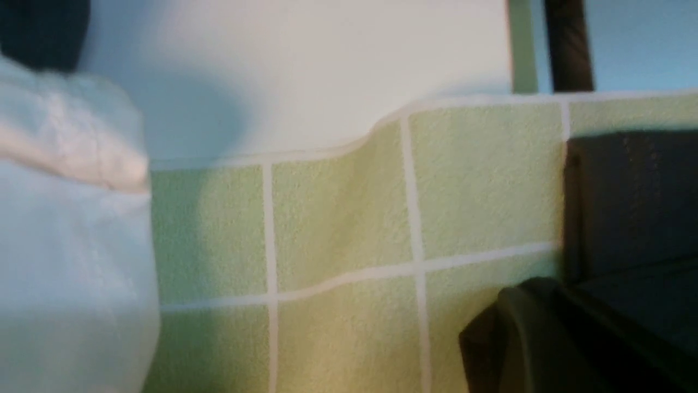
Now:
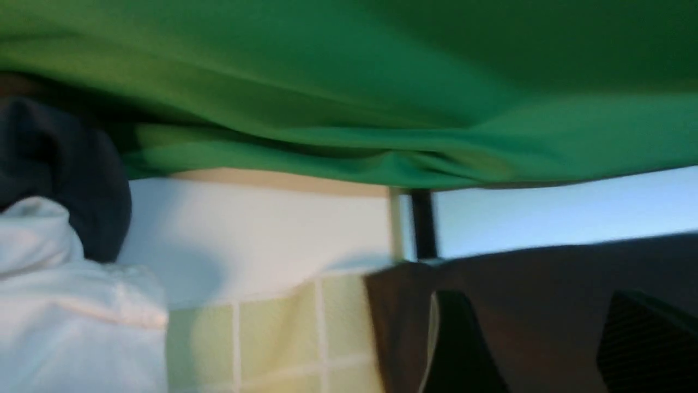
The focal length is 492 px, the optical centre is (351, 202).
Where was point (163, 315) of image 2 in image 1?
[141, 162]
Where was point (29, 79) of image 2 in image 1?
out of view
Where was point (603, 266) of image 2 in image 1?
out of view
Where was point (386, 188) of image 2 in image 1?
out of view
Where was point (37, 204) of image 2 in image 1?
out of view
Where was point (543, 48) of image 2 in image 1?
out of view
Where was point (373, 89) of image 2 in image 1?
out of view
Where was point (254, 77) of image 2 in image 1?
out of view
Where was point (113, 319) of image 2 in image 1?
[44, 158]
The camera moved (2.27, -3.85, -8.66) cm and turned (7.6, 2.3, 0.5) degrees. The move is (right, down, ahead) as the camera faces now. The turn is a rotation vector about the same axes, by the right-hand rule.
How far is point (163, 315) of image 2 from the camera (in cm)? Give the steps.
Same point in image 1: (141, 162)
Lens distortion: small
Without the rotation = (141, 162) rotated by (-7.6, -2.3, -0.5) degrees = (118, 229)
Shift in y = 229 - 315 = -86 px
Pixels from centre = 229 - 202 = 27 px
Depth = (focal length * move down - pixels from centre * move ahead) / shift = (492 * (-3.85) - 27 * (-8.66)) / (-86) = (-1894.2 - (-233.82)) / (-86) = -1660.38 / (-86) = 19.3 cm
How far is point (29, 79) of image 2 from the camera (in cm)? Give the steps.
Same point in image 1: out of view, so can't triangulate
Depth by eye ~ 18.3 cm
